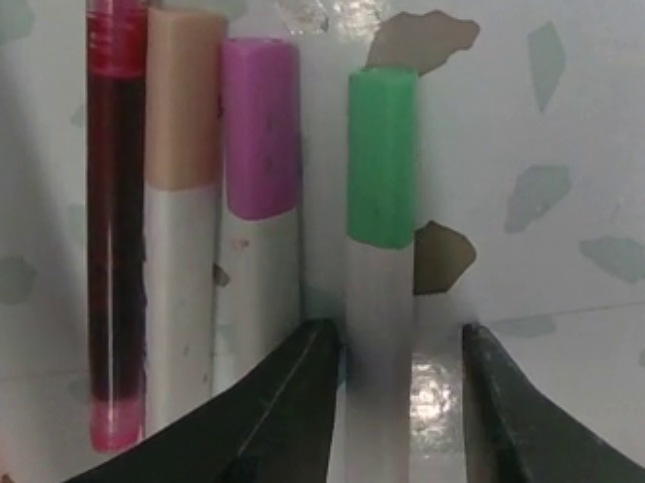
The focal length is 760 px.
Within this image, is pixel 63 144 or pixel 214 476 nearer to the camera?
pixel 214 476

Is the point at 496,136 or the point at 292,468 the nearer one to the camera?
the point at 292,468

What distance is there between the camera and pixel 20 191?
0.153 meters

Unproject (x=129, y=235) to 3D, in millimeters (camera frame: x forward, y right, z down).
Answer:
(145, -35, -1)

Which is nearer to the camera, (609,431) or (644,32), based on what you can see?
(644,32)

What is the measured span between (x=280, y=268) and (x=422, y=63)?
0.046m

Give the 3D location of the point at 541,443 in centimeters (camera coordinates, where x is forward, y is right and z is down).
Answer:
(8.4, 2.5, 2.3)

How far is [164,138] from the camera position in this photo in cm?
13.5

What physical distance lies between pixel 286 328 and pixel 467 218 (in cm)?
4.1

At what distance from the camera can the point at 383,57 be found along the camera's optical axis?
13.3cm

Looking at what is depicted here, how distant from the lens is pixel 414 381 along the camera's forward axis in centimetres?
15.5

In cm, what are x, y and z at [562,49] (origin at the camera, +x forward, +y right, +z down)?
(12.8, 4.2, -3.4)

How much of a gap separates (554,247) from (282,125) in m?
0.056

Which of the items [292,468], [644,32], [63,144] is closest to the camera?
[292,468]

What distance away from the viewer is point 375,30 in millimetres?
132

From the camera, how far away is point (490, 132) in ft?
0.442

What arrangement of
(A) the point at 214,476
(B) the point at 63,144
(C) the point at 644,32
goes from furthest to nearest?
(B) the point at 63,144 > (C) the point at 644,32 > (A) the point at 214,476

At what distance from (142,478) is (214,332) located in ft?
0.261

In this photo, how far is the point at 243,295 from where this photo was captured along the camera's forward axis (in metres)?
0.146

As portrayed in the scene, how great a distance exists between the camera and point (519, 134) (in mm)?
134

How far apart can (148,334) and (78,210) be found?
0.090ft

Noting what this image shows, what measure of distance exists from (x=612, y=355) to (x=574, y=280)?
0.019 meters

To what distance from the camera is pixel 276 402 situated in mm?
102
